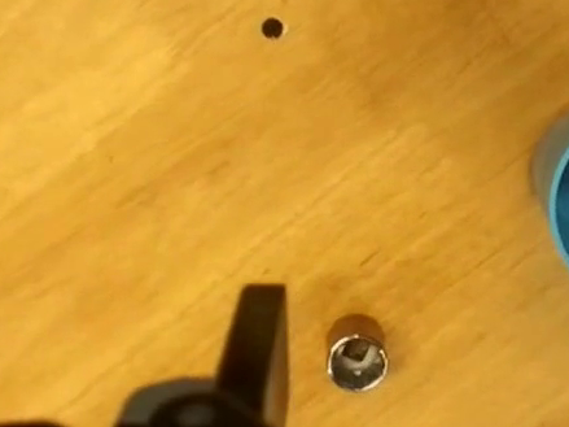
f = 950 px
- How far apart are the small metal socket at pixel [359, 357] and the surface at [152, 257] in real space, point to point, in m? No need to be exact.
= 0.10
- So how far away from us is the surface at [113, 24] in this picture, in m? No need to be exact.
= 0.41
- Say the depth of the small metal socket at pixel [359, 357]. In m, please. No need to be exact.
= 0.43
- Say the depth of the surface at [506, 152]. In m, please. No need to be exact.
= 0.41
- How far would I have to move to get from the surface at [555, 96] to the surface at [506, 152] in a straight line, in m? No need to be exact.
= 0.03
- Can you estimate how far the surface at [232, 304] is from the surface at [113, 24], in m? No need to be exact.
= 0.13
